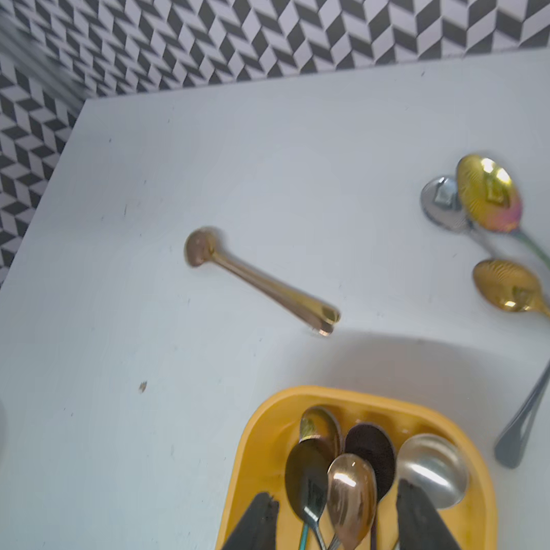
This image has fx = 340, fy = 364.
In this shot, which object is farther from the gripper's fingertips, the rainbow spoon at x=486, y=189 or the gold spoon at x=202, y=248?
Answer: gold spoon
Would a person carrying the silver spoon at x=431, y=465 over to the gold spoon at x=202, y=248 have to move it toward the right or the left side of the photo?
Answer: left
In this photo, which way must the gold spoon at x=202, y=248 travel vertically to reach the silver spoon at x=431, y=465: up or down?
Answer: down
Imagine the robot picked up the gold spoon at x=202, y=248 and placed it at the silver spoon at x=431, y=465. Would it have moved the object closer to the camera or farther from the camera?
Answer: closer
